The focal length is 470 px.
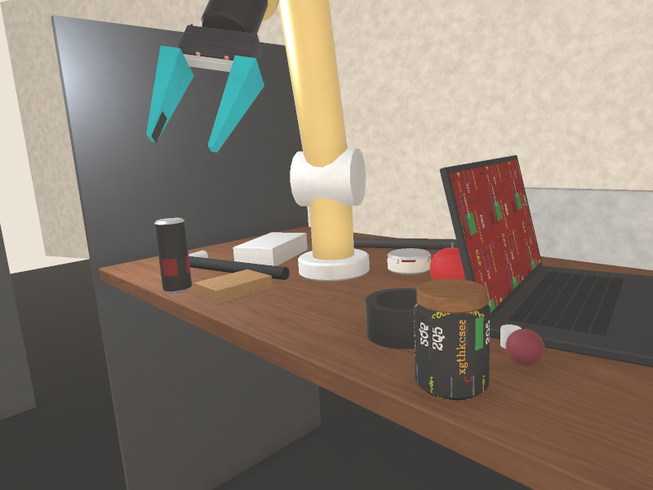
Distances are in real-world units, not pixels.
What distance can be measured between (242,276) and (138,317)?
1.537ft

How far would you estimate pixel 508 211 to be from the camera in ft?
2.51

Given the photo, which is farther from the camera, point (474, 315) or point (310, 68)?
point (310, 68)

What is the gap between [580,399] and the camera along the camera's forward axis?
0.45m

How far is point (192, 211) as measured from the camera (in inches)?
49.24

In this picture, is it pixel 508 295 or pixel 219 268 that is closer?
pixel 508 295

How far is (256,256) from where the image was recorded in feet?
3.36

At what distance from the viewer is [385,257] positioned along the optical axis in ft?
3.45

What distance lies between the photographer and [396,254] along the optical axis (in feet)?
3.03

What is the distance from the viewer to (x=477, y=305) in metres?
0.44

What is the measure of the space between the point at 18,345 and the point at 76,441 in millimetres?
471

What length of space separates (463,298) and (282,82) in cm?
113.6

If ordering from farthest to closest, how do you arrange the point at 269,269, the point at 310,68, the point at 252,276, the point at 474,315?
the point at 269,269, the point at 252,276, the point at 310,68, the point at 474,315

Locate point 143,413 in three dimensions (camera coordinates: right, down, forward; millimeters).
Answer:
(-475, 437, 1220)

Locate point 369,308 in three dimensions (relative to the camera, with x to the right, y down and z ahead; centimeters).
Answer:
(5.5, 8.1, 60.1)

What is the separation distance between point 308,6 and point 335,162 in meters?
0.26

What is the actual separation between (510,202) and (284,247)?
49.3cm

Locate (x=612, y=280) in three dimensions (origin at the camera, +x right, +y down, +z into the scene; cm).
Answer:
(46.2, 5.7, 76.1)

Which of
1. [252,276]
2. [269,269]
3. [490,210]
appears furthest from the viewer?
[269,269]

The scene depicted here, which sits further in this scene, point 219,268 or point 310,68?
point 219,268

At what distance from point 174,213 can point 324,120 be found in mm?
568

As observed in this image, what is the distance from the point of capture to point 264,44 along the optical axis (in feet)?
4.42

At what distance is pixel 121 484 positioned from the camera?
4.716ft
